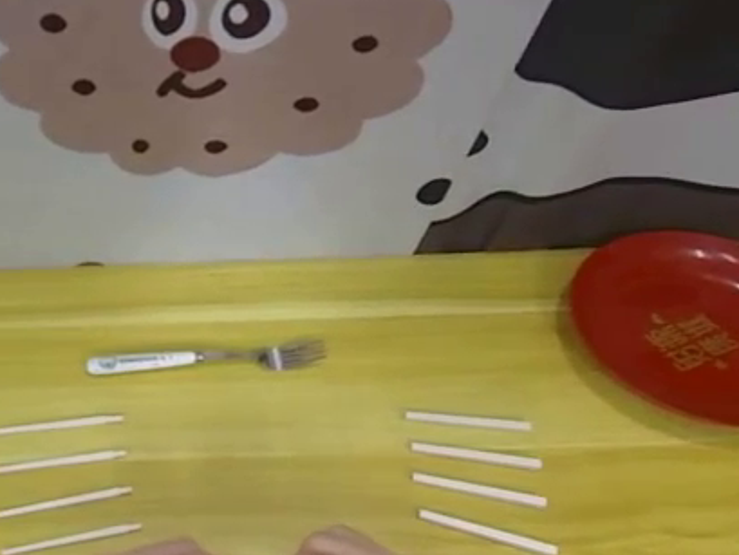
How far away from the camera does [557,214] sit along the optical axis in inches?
29.80

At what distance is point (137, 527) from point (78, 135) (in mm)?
290

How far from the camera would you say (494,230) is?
75.8 centimetres

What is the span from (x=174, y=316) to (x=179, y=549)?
0.942 ft

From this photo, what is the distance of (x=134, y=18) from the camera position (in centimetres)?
48.1

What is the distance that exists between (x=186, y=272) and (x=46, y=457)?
0.724 feet

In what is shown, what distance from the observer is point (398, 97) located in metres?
0.577

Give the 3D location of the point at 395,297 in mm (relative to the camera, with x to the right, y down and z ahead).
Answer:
(19, 18, 717)

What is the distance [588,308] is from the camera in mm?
733

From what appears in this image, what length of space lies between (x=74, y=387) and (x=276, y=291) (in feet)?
0.627

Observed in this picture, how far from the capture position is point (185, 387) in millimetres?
605

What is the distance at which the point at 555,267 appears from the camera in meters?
0.770

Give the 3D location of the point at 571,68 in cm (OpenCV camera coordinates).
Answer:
(12.2, -14.4, 59.7)

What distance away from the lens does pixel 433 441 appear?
62.0 centimetres

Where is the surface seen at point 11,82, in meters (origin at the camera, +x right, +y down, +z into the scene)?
(-0.218, -0.135, 0.498)

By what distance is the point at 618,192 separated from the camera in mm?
755
